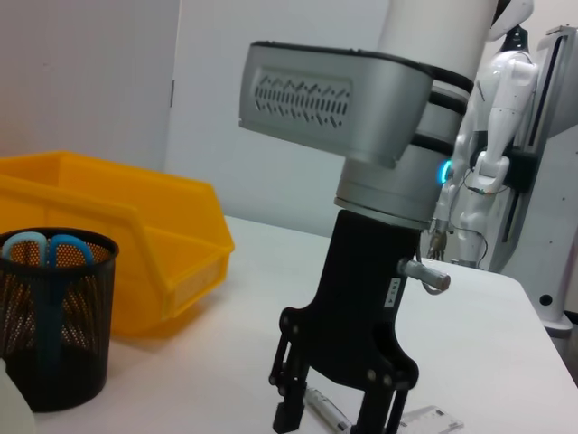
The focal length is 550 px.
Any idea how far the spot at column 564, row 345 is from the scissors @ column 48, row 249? 223.3 cm
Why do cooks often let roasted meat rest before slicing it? Resting helps the meat keep more of its juices when it is cut.
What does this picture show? A grey and black robot gripper reaches down over a white table, with a yellow bin and a black mesh cup off to the left.
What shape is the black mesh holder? It is a cylinder, open at the top.
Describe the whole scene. A robot arm with a black gripper is held over a white table where a pen-like object and a flat pale item lie. On the left are a yellow plastic bin and a black mesh cup holding something with blue looped handles. White robotic equipment with a glowing blue light stands in the background on the right.
